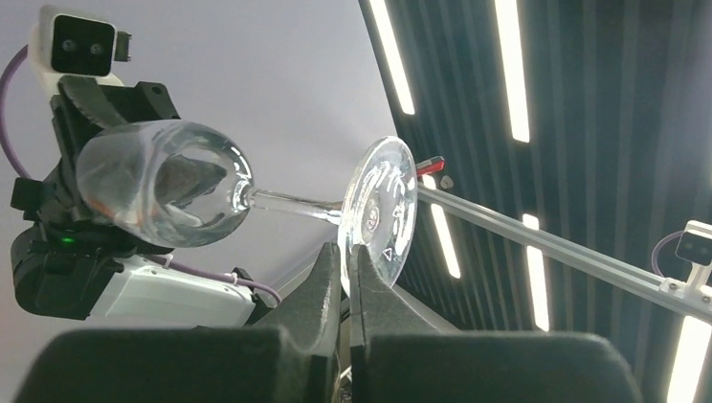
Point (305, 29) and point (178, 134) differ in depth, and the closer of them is point (178, 134).
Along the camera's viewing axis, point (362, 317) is eight centimetres out.
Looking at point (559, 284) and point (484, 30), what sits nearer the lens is point (484, 30).
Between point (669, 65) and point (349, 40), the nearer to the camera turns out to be point (349, 40).
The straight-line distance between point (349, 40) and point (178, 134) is seventy-three centimetres.
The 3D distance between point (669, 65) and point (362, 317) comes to two hundred one centimetres.
